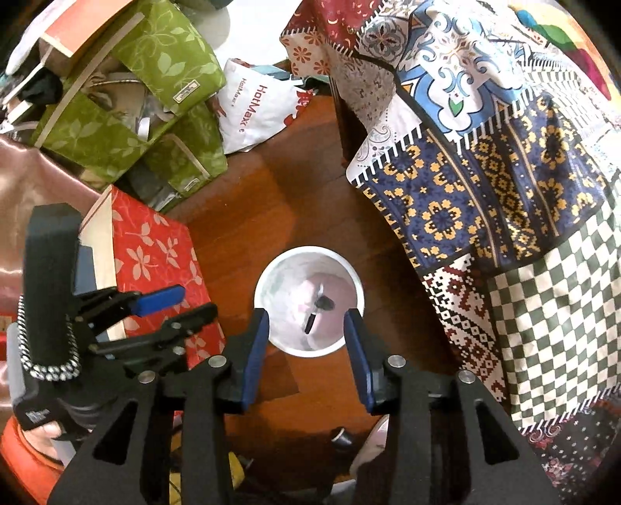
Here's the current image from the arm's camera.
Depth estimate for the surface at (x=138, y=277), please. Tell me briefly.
0.406 metres, roughly.
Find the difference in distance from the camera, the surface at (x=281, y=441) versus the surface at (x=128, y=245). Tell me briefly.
Just about 0.102 metres.
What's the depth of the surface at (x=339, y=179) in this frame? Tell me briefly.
Somewhere near 0.646 metres.
